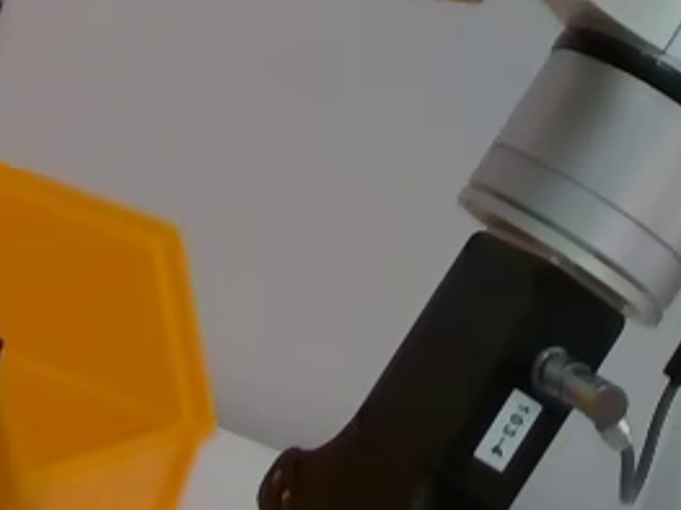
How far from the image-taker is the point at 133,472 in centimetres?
49.4

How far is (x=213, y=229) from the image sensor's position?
82.0 cm

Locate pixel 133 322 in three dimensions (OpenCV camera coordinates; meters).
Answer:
(-0.069, 0.023, 0.536)

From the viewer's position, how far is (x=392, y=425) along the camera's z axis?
0.381 m

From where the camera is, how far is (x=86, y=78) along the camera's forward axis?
0.831 metres

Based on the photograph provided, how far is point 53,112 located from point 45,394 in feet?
1.064

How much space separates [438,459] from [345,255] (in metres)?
0.439

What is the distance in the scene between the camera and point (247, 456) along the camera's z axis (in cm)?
75.7

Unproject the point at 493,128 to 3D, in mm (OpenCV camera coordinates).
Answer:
(76, -63, 784)

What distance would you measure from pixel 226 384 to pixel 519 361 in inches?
18.21

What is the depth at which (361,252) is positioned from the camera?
80.3cm

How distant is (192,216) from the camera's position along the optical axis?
2.696 ft

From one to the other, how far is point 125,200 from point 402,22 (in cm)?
17.1

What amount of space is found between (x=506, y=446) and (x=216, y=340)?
461mm

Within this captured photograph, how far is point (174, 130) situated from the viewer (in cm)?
82.2

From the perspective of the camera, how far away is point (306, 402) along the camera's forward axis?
32.03 inches

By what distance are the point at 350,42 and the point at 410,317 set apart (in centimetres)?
14.1

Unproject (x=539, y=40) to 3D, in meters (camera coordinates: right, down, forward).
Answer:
(0.098, -0.106, 0.775)
